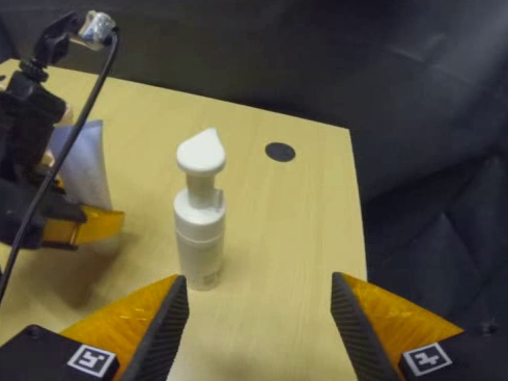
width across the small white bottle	4.3 cm
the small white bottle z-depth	27.4 cm
